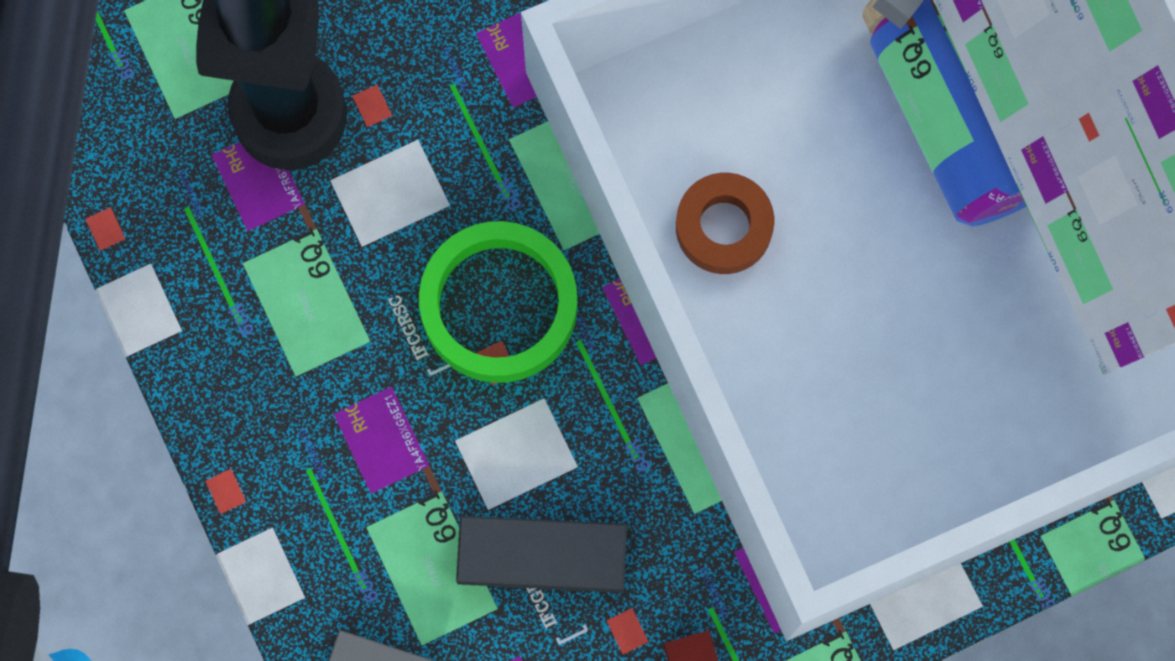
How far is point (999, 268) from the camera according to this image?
1616 mm

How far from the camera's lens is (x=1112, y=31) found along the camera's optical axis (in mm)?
1419

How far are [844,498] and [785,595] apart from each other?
0.433 ft

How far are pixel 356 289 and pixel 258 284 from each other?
62 millimetres

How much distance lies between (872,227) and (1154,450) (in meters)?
0.248

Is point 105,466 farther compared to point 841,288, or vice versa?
point 105,466

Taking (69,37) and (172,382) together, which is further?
(172,382)

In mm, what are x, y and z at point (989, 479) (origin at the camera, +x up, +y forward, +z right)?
(-93, 1589, 251)

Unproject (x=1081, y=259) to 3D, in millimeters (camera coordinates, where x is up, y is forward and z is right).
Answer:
(42, 1510, 292)

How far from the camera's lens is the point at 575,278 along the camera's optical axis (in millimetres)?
1619

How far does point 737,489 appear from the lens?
148.6 cm

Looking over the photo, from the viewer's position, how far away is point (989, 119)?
5.065ft

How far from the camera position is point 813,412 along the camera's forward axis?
5.242 ft

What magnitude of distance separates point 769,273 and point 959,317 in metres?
0.123

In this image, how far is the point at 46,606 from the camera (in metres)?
2.238

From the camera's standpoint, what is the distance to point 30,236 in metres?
0.958
